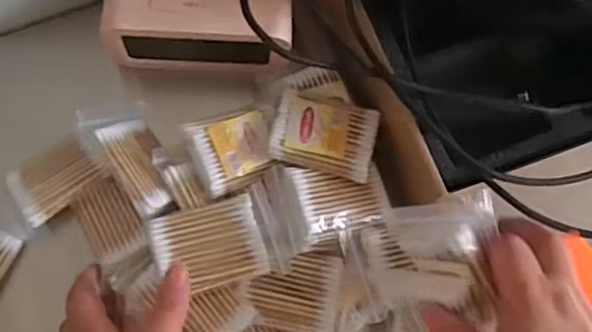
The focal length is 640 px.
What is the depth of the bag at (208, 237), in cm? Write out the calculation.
Edge pixels: (154, 260), (261, 232)
Real span ≈ 7.4 cm
Span in the image = √((261 - 154)² + (260 - 232)²) = 111 px
Depth = focal length × real span / span in the image = 640 × 7.4 / 111 = 42.7 cm
